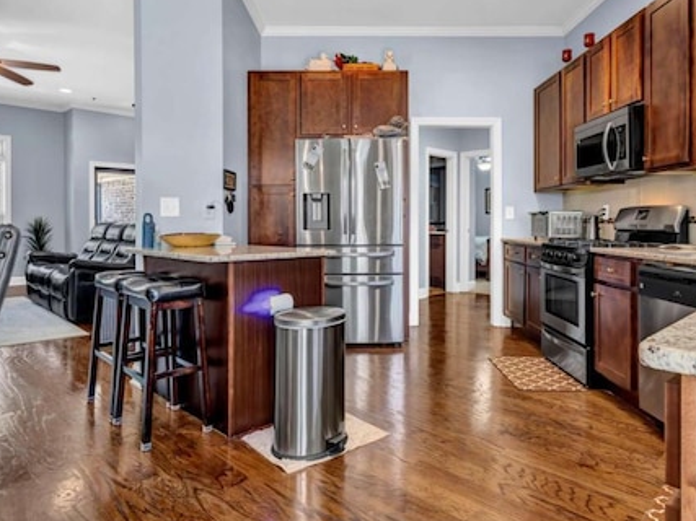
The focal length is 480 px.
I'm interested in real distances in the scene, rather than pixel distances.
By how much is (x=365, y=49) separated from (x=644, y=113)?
2.62 meters

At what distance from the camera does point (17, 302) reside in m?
6.13

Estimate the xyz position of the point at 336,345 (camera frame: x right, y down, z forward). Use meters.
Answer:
(-0.05, 0.38, 2.22)

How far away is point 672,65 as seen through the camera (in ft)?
8.61

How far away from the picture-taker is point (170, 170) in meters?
3.16

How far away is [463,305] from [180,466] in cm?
446

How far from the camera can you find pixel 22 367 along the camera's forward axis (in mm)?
3518

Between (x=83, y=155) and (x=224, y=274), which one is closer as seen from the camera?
(x=224, y=274)

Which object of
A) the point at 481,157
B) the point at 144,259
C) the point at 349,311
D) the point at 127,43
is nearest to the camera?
the point at 144,259

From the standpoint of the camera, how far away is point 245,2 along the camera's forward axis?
3953 mm

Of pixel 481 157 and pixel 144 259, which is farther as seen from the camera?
pixel 481 157

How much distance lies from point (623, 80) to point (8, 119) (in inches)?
338

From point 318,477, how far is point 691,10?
2.96 metres

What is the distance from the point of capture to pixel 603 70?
3.29 meters

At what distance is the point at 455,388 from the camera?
3.05 metres

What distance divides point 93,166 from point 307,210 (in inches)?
228

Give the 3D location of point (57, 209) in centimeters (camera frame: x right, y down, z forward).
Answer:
(-488, -88, 816)

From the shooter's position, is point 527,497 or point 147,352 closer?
point 527,497

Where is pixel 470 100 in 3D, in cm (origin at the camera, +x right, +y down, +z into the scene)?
(120, -158, 464)

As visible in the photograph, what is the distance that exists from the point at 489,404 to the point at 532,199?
2585 mm

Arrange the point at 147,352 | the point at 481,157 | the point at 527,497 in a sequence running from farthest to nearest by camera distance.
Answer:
the point at 481,157 > the point at 147,352 > the point at 527,497

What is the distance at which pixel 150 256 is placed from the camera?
9.33 feet

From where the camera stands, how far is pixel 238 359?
7.74 ft
